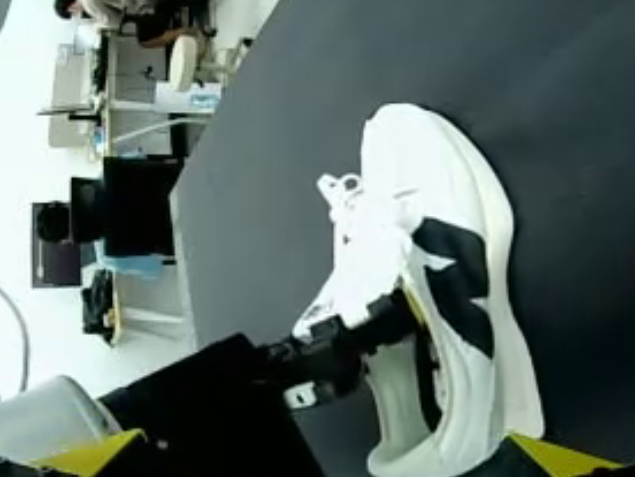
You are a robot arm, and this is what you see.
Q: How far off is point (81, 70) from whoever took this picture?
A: 338.3cm
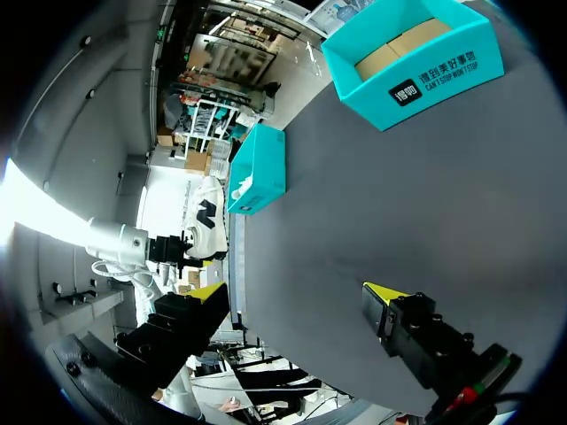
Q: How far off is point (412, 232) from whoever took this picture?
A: 29.6cm
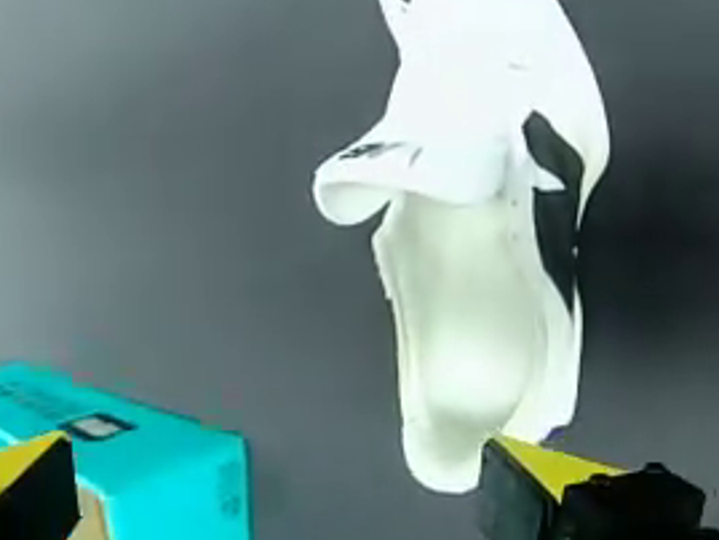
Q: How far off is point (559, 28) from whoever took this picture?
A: 26.7cm
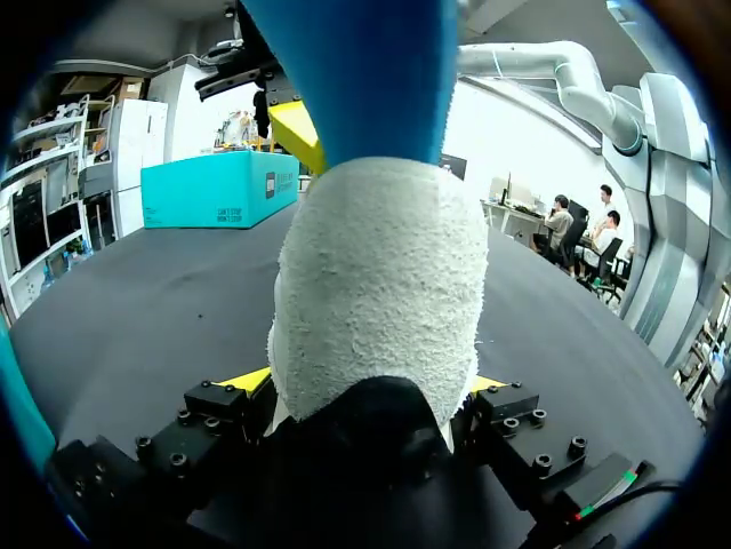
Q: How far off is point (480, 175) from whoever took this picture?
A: 288.9cm
